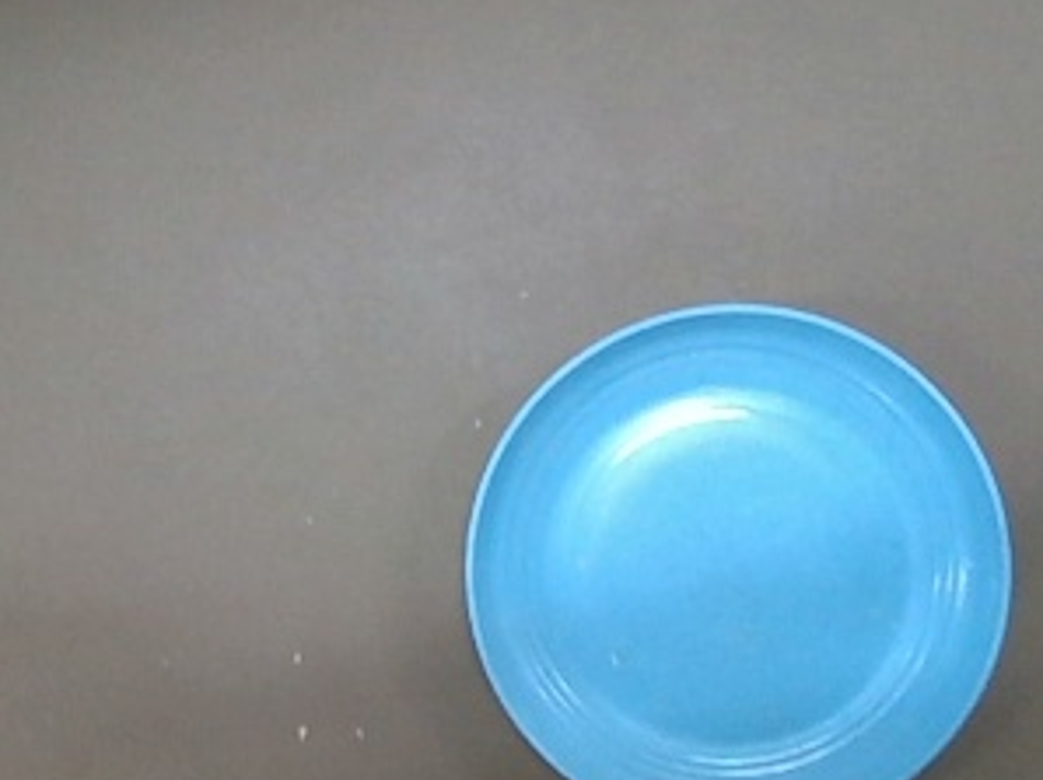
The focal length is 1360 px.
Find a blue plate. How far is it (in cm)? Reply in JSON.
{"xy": [743, 543], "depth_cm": 51.8}
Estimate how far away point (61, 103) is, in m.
0.550
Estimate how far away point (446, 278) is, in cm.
53.5
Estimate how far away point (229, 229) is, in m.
0.544
